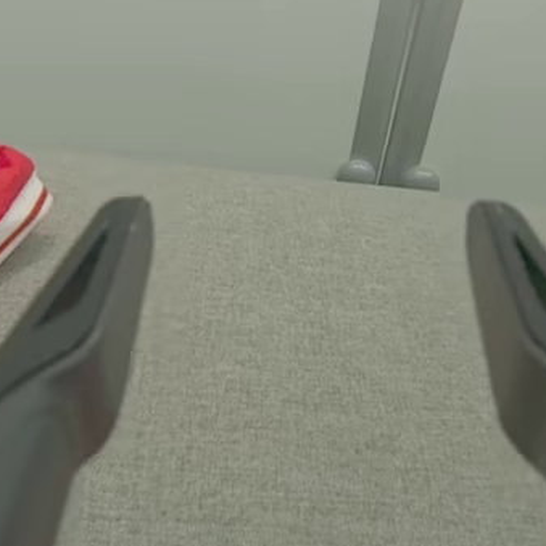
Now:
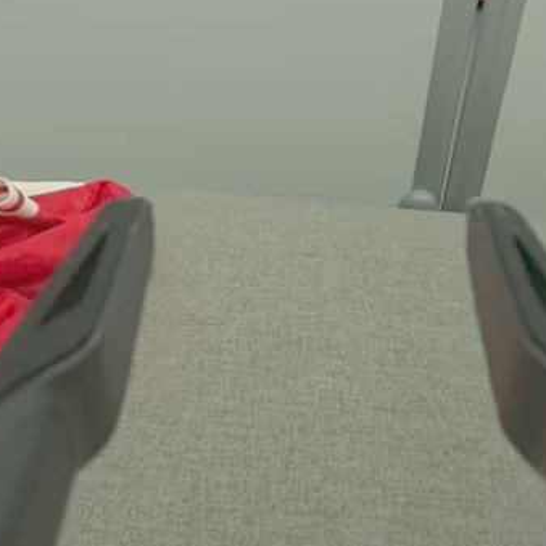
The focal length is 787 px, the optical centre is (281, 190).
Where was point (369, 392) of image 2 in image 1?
[280, 383]
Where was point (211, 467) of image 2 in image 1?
[99, 468]
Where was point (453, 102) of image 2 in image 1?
[394, 70]
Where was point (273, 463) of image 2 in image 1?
[168, 462]
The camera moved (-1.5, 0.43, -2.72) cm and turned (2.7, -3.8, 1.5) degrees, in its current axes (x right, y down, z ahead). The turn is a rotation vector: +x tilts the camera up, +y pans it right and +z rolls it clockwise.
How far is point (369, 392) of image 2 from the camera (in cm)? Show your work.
Match in image 1: (280, 383)
Lens distortion: small
Without the rotation = (280, 383) rotated by (-2.7, 3.8, -1.5) degrees = (338, 423)
Parallax in x = 338 - 369 = -31 px
Pixels from centre = 338 - 281 = 57 px
Depth = (focal length * move right - pixels from centre * move ahead) / parallax = (787 * (-1.5) - 57 * (-2.72)) / (-31) = (-1180.5 - (-155.04)) / (-31) = -1025.46 / (-31) = 33.1 cm
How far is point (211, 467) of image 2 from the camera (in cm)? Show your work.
Match in image 1: (99, 468)
Lens distortion: small
Without the rotation = (99, 468) rotated by (-2.7, 3.8, -1.5) degrees = (158, 511)
Parallax in x = 158 - 211 = -53 px
Pixels from centre = 158 - 281 = -123 px
Depth = (focal length * move right - pixels from centre * move ahead) / parallax = (787 * (-1.5) - (-123) * (-2.72)) / (-53) = (-1180.5 - 334.56) / (-53) = -1515.06 / (-53) = 28.6 cm
